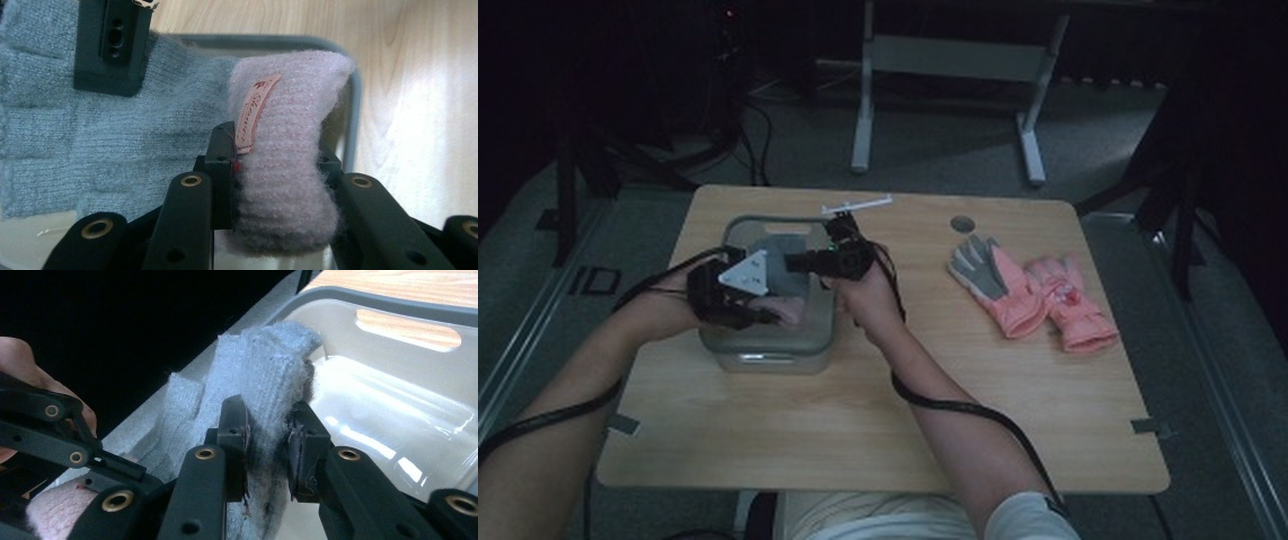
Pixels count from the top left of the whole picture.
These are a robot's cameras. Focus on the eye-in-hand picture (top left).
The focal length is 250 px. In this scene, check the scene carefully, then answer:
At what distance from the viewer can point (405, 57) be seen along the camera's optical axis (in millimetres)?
223

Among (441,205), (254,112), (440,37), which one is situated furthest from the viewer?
(440,37)

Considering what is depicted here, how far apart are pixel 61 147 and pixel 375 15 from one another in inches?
11.09

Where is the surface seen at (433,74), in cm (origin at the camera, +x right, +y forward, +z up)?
(17.1, 21.3, 5.3)

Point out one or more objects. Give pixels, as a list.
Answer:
- knitted glove (140,129)

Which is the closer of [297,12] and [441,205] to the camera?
[441,205]

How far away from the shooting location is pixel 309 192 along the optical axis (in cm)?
7.0

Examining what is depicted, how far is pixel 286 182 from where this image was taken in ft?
0.24

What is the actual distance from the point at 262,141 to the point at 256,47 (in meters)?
0.21

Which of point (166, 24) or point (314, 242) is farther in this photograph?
point (166, 24)

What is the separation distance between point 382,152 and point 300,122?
0.17 metres

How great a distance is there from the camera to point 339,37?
0.803ft

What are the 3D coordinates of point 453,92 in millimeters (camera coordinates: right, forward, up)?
(182, 205, 36)

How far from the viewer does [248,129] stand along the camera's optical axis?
88mm

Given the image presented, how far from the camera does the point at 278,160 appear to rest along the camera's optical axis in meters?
0.08

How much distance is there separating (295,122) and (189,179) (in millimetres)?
38

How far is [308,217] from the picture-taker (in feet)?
0.22

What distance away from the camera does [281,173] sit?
7.5 centimetres
